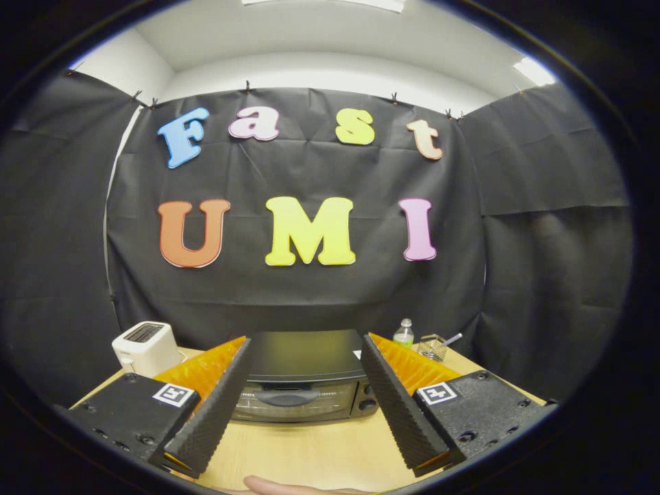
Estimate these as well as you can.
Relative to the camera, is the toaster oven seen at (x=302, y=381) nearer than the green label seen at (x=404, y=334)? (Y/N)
Y.
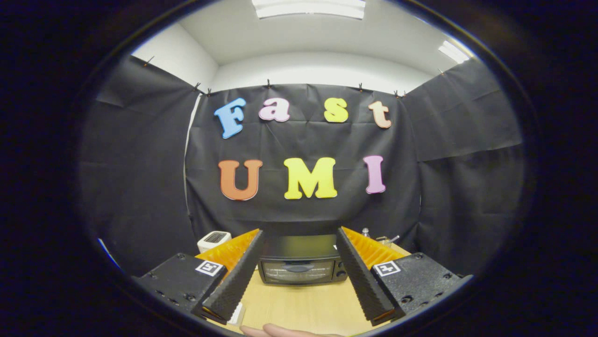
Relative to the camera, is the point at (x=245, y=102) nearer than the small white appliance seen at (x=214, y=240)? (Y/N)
N.
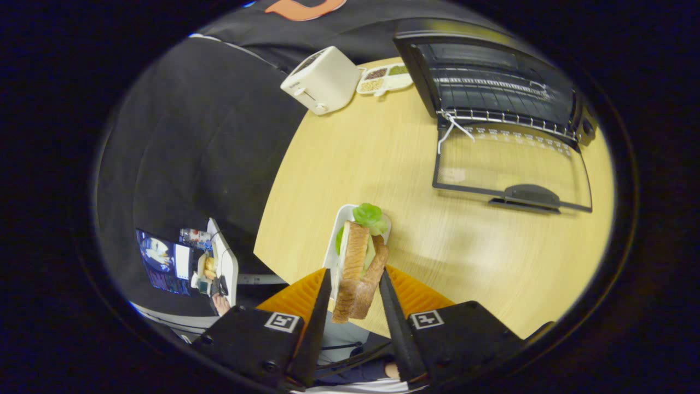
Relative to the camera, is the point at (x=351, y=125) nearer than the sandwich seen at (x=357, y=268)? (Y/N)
N.
